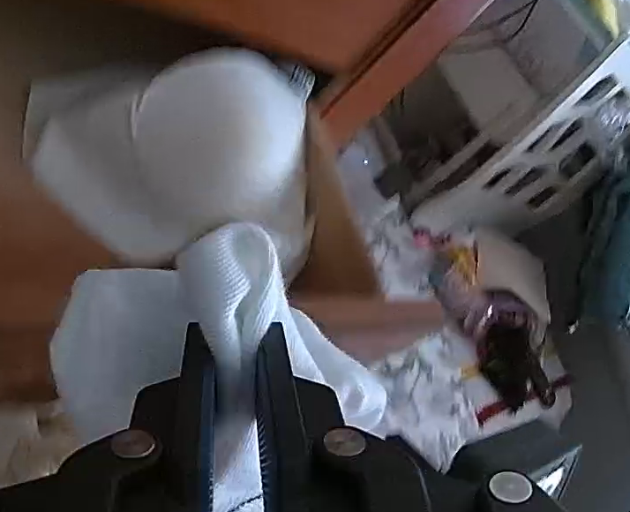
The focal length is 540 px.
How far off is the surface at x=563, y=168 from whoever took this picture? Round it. I'd say 37 in.
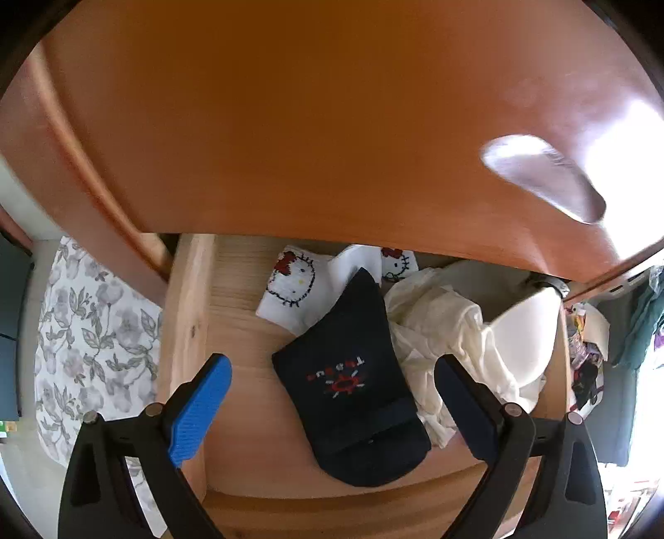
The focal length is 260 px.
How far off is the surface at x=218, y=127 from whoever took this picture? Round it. I'd say 2 in.
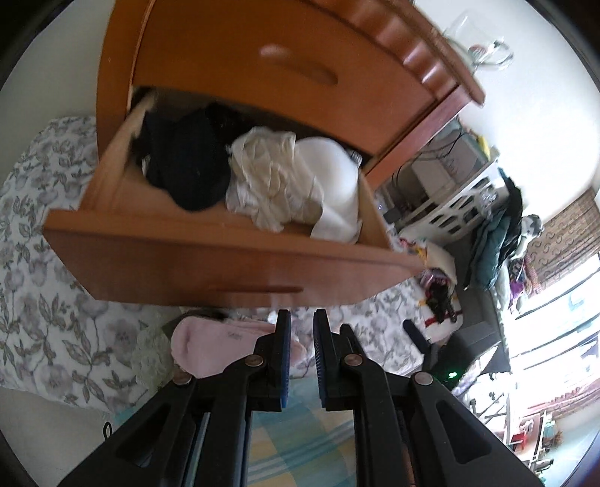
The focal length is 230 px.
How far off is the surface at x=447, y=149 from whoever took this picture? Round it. I'd say 24 in.
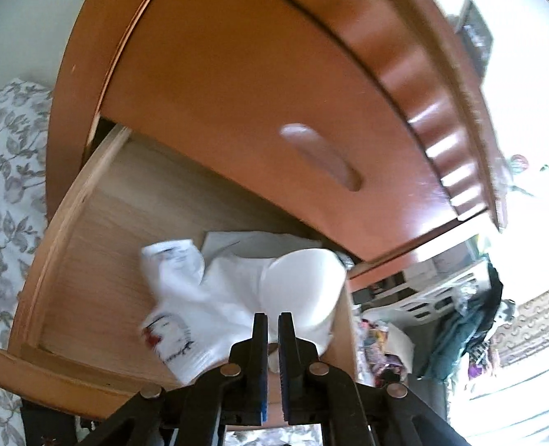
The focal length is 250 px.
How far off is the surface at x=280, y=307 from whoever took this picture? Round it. I'd say 10 in.
